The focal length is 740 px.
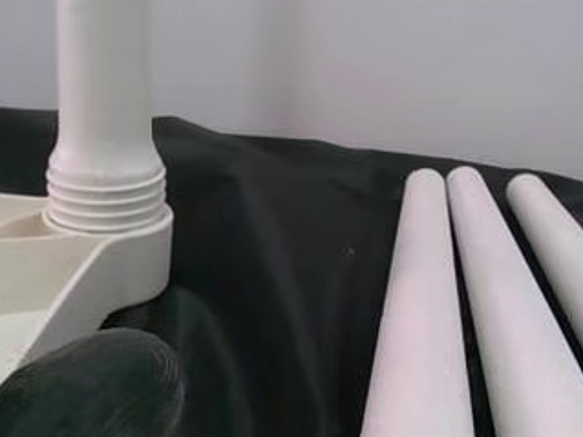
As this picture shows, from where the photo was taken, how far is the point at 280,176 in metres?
0.48

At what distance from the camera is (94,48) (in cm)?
28.3

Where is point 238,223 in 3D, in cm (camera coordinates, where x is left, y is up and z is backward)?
(2.8, -0.3, -39.8)

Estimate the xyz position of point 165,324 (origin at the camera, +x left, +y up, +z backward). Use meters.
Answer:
(0.052, -0.044, -0.303)

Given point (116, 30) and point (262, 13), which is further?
point (262, 13)

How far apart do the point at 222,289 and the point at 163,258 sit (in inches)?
1.18

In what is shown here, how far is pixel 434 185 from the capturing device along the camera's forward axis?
441 millimetres

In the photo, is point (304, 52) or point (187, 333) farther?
point (304, 52)

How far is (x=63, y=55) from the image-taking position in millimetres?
287

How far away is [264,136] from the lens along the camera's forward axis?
0.51 m

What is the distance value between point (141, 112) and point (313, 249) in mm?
117

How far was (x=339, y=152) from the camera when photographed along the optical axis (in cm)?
50.9

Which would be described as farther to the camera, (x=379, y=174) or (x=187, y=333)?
(x=379, y=174)

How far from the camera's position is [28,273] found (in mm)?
296

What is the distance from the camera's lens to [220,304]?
318 millimetres

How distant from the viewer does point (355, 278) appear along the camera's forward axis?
34.9cm

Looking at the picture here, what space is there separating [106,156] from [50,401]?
230mm

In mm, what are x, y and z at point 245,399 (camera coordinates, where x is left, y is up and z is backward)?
(16, -63, -252)

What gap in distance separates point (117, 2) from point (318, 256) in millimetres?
151

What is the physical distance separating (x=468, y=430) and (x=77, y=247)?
173mm

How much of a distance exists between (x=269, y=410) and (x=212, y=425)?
2.0 centimetres
